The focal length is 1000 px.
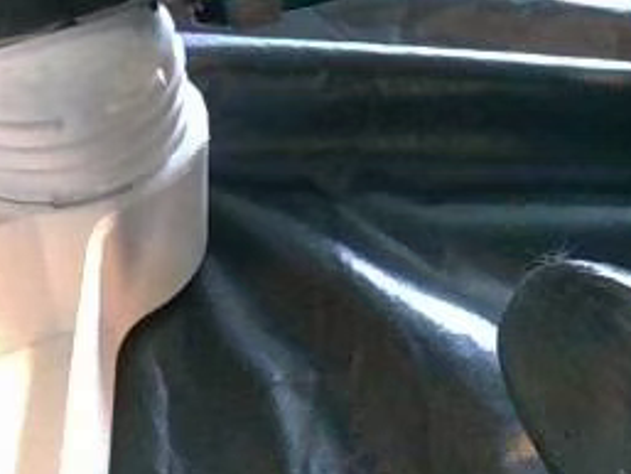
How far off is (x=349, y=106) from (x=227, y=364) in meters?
0.072

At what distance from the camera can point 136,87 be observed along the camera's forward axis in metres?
0.181

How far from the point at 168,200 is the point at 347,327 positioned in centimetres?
4.6

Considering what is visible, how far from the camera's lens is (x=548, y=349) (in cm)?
10.1

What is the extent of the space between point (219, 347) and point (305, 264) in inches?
1.14

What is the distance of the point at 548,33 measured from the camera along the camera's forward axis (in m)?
0.275

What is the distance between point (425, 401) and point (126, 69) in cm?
8.3

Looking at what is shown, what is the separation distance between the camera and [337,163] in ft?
0.802

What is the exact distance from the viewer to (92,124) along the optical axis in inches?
7.12

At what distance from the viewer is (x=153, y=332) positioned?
0.211 meters

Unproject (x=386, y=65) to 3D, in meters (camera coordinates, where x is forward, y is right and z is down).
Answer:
(0.239, 0.016, -0.040)

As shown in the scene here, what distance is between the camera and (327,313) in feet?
0.702

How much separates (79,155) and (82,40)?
2.4 cm

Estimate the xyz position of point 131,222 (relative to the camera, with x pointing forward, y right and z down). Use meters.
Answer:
(0.193, -0.036, -0.003)

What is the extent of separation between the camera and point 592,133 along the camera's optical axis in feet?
0.802

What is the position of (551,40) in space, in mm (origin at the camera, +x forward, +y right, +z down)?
(274, 61, -52)

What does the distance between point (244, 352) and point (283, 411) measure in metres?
0.017

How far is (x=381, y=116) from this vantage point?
242mm
